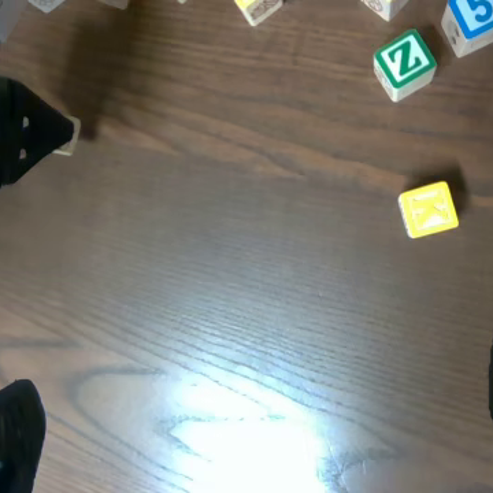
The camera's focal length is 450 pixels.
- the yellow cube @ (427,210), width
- About 3.2 cm.
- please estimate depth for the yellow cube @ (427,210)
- Roughly 28.5 cm.
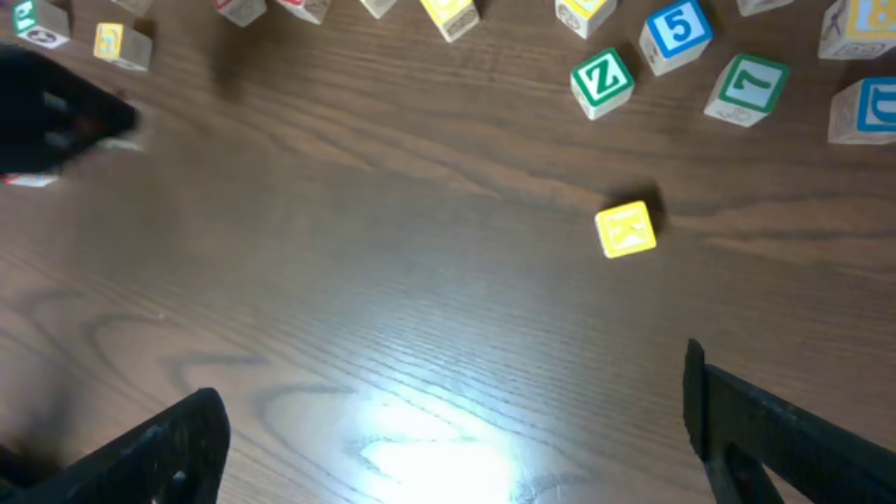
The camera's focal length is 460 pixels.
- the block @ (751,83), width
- About 3.4 cm.
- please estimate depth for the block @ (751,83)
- Roughly 26.6 cm.
